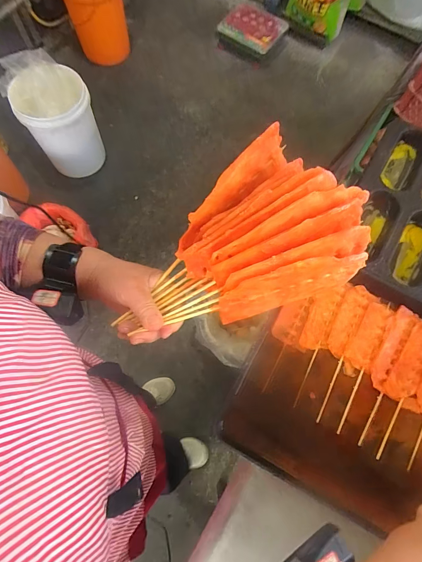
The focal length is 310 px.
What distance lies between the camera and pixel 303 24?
1.89 meters

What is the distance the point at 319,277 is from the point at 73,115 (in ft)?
4.32

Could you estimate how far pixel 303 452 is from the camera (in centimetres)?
50.9

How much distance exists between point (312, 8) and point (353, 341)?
2.06m

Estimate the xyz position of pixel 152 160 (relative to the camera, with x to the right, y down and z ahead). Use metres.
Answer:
(-0.327, -0.672, 1.779)

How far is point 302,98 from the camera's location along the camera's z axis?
1.54 m

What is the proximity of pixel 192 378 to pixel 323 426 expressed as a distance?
31.97 inches

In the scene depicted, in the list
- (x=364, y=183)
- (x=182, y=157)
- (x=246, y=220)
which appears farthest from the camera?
(x=182, y=157)

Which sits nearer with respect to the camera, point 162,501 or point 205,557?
point 205,557

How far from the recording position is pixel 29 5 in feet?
5.13

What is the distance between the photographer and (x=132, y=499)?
0.33 m

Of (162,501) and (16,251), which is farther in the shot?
(162,501)

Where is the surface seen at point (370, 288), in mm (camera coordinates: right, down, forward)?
(317, 17, 603)

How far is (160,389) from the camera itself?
3.882 ft

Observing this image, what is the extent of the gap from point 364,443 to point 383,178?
23.13 inches

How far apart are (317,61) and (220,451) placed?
231.0 cm

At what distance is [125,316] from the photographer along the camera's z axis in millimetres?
333

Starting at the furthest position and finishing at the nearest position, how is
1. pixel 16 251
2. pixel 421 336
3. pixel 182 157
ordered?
pixel 182 157
pixel 421 336
pixel 16 251

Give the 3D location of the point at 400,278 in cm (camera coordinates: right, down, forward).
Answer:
(38.2, -0.3, 61.3)

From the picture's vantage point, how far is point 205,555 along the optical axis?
0.46m

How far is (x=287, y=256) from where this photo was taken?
0.983ft

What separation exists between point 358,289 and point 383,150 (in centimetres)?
33.7

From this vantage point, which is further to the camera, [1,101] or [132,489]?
[1,101]
